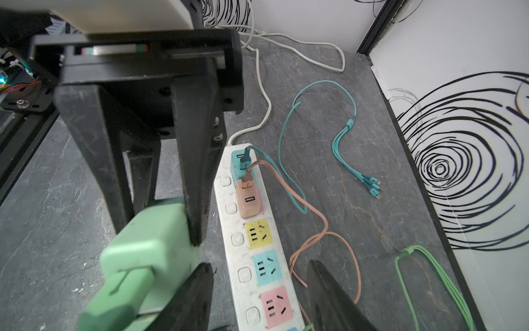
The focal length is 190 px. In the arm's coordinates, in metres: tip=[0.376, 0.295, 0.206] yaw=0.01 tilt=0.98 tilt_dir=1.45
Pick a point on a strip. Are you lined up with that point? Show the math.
Strip: pixel (243, 258)
Spot straight below the gripper: (235, 272)
Error right in the image ≈ 0.011 m
Error up in the image ≈ 0.016 m
Image right, in the arm's axes = (cos(yaw), sin(yaw)) = (cos(0.01), sin(0.01)) = (1.000, 0.010)
Image up, in the arm's axes = (-sin(yaw), cos(yaw)) = (-0.010, 1.000)
Move = error right * image right + error up * image up = 0.011 * (1.000, 0.010) + 0.016 * (-0.010, 1.000) = (0.011, 0.016) m
Target = tip + move = (0.376, 0.295) + (0.011, 0.016) = (0.387, 0.311) m
Length of the move = sqrt(0.011^2 + 0.016^2) = 0.019 m
Lined up (within 0.02 m)? 0.019 < 0.02, so yes
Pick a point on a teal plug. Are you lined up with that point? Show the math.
Teal plug: pixel (238, 164)
Spot straight below the gripper: (235, 272)
Error right in the image ≈ -0.008 m
Error up in the image ≈ 0.122 m
Image right, in the arm's axes = (cos(yaw), sin(yaw)) = (cos(0.01), sin(0.01)) = (1.000, 0.010)
Image up, in the arm's axes = (-sin(yaw), cos(yaw)) = (-0.010, 1.000)
Move = error right * image right + error up * image up = -0.008 * (1.000, 0.010) + 0.122 * (-0.010, 1.000) = (-0.009, 0.122) m
Target = tip + move = (0.376, 0.295) + (-0.009, 0.122) = (0.367, 0.417) m
Length of the move = sqrt((-0.009)^2 + 0.122^2) = 0.122 m
Lined up (within 0.02 m)? 0.122 >= 0.02, so no
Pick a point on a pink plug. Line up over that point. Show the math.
Pink plug: pixel (249, 200)
Spot straight below the gripper: (235, 272)
Error right in the image ≈ 0.010 m
Error up in the image ≈ 0.075 m
Image right, in the arm's axes = (cos(yaw), sin(yaw)) = (cos(0.01), sin(0.01)) = (1.000, 0.010)
Image up, in the arm's axes = (-sin(yaw), cos(yaw)) = (-0.010, 1.000)
Move = error right * image right + error up * image up = 0.010 * (1.000, 0.010) + 0.075 * (-0.010, 1.000) = (0.009, 0.075) m
Target = tip + move = (0.376, 0.295) + (0.009, 0.075) = (0.385, 0.370) m
Length of the move = sqrt(0.009^2 + 0.075^2) = 0.076 m
Lined up before moving (within 0.02 m)? 0.076 >= 0.02, so no
